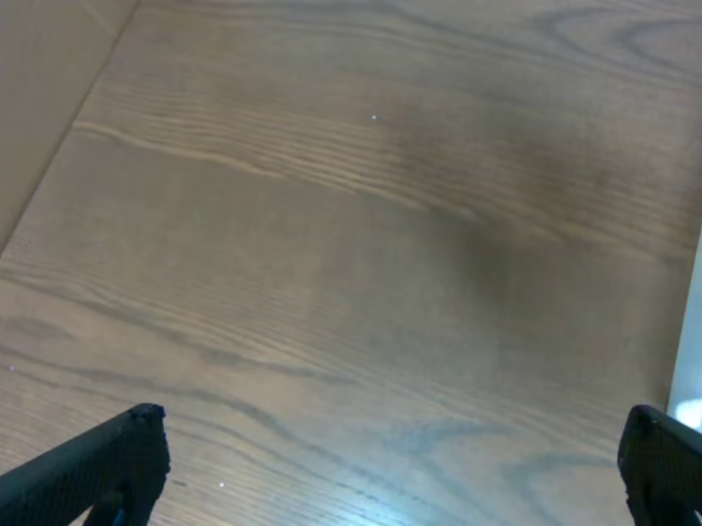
| distance camera to point (604, 287) (m) | 0.42 |
| point (546, 171) depth beyond point (462, 463) (m) | 0.06 |
| point (619, 206) camera depth (m) | 0.44 |
